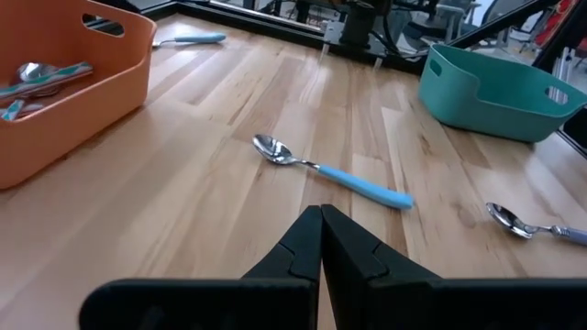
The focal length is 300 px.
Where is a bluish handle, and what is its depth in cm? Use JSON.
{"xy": [392, 198], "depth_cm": 25.8}
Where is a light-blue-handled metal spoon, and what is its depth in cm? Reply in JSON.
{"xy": [273, 150], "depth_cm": 27.9}
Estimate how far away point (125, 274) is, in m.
0.169
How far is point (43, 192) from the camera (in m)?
0.201
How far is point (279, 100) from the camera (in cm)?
38.5
